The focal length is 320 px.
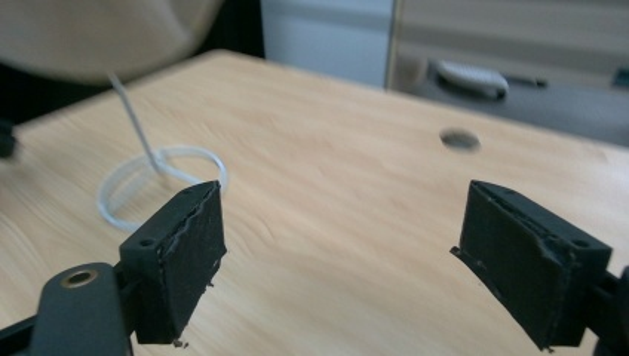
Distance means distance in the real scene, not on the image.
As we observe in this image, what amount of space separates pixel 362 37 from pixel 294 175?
1235 millimetres

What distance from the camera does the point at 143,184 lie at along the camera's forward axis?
14.65 inches

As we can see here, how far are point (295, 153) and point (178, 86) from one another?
31.5 centimetres

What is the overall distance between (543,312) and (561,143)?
0.448 metres

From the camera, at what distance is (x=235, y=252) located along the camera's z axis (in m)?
0.294

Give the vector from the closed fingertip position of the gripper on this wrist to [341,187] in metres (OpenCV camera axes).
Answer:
(0.022, 0.005, 0.248)

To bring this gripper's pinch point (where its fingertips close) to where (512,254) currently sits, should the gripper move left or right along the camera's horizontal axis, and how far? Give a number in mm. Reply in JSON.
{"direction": "right", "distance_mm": 38}

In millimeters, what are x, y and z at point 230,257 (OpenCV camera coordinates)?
(-75, 72, 290)

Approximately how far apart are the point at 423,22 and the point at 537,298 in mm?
1477

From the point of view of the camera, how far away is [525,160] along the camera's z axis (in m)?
0.388

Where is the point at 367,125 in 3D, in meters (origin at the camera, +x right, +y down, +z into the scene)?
(0.076, -0.075, 0.463)

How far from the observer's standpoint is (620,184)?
0.350 m

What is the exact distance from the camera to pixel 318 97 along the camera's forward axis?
54.1cm

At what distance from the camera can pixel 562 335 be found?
6.6 centimetres

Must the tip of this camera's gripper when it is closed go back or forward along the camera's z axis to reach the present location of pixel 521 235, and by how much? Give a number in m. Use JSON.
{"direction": "back", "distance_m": 0.040}

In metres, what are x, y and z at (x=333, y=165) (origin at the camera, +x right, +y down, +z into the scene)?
(0.023, -0.015, 0.391)

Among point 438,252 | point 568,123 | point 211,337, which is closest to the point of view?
point 211,337

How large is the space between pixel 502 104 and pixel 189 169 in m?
1.785

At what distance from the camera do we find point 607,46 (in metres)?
1.093

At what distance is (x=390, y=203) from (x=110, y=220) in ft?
0.936

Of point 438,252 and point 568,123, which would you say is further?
point 568,123

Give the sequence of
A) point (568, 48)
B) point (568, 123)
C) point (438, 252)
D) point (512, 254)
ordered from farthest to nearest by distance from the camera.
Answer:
point (568, 123)
point (568, 48)
point (438, 252)
point (512, 254)

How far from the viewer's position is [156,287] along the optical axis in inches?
2.50

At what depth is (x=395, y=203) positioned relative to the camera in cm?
33.7

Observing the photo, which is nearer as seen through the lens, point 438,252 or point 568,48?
point 438,252

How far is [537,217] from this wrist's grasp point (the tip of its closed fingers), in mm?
58

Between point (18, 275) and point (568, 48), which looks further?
point (568, 48)
